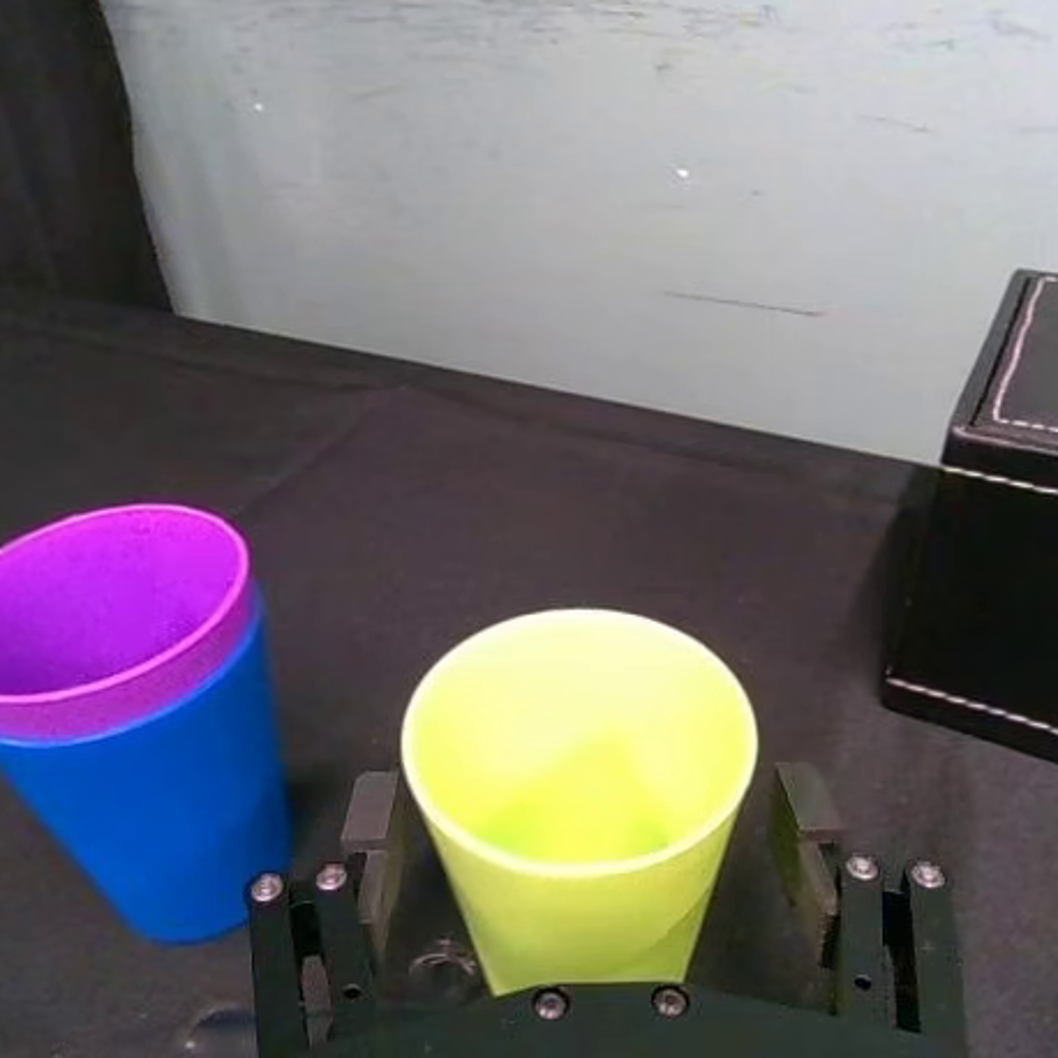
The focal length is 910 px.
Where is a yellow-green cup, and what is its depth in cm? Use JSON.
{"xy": [578, 744], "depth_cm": 20.3}
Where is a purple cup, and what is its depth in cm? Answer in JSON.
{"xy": [86, 624], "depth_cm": 21.3}
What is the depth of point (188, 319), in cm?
56.7
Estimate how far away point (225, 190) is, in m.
0.866
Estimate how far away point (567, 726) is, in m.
0.201
